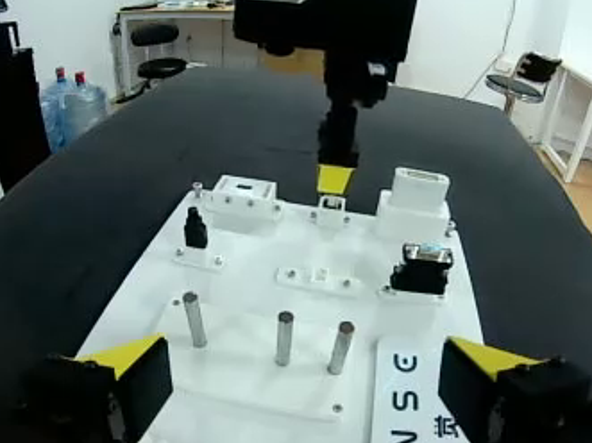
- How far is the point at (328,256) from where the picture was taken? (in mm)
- 290 millimetres.
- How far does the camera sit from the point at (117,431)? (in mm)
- 80 millimetres.
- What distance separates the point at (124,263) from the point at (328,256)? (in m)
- 0.161 metres.
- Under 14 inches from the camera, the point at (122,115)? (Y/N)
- N.
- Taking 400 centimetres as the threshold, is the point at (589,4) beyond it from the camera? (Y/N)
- N.
